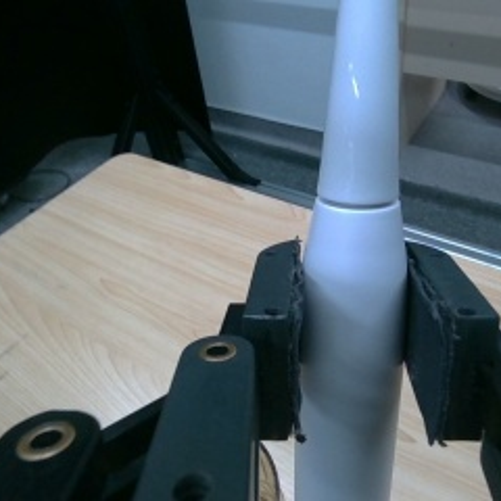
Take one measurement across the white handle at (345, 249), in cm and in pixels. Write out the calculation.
Real size ~ 2.0 cm
Opposite edges: (306, 248), (404, 253)
Apparent size = sqrt((404 - 306)**2 + (253 - 248)**2) = 98 px
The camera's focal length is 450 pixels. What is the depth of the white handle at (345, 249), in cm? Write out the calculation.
Distance = focal length * real size / apparent size = 450 * 2.0 / 98 = 9.2 cm
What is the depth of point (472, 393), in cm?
7.6
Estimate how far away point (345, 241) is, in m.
0.09
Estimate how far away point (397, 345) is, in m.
0.10
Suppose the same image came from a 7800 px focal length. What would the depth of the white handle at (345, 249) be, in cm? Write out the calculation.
Distance = focal length * real size / apparent size = 7800 * 2.0 / 98 = 159.2 cm
